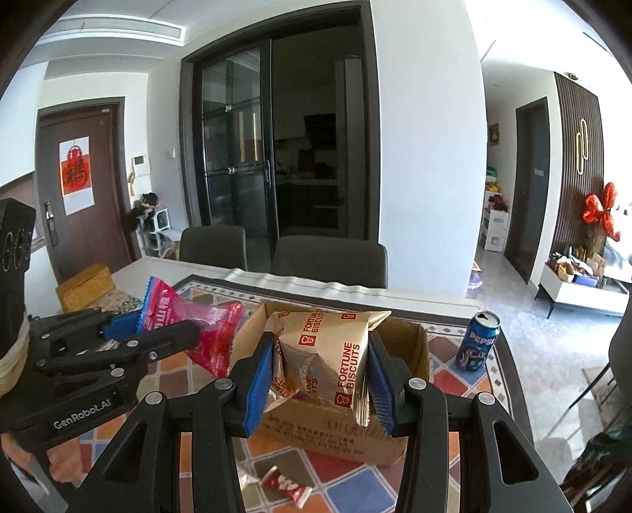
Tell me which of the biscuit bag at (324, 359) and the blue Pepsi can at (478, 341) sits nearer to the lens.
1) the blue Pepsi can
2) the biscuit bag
2

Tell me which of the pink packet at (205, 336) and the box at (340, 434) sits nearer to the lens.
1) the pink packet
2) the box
1

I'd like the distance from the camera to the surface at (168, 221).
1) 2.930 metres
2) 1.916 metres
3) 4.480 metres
2

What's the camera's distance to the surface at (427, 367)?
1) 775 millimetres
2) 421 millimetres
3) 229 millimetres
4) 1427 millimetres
3

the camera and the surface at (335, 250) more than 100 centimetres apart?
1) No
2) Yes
1

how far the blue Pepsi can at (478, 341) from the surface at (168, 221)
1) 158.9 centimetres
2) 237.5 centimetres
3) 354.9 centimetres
2

